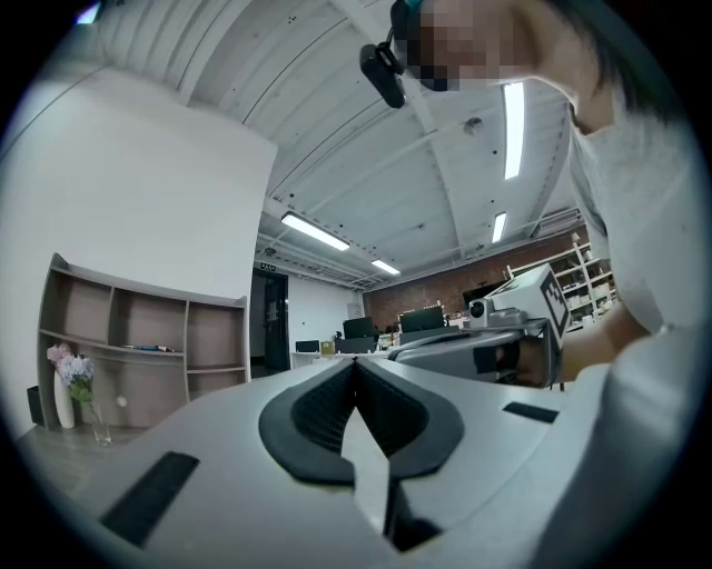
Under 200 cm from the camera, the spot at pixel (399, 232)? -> no
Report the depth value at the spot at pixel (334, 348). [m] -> 2.902 m from the camera.
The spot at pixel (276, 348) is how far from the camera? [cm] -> 345.2 cm, roughly.
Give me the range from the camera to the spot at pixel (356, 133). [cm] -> Maybe 133.4 cm.
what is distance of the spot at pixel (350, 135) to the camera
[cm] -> 134.3 cm or so.
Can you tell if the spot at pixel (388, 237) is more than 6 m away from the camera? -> no
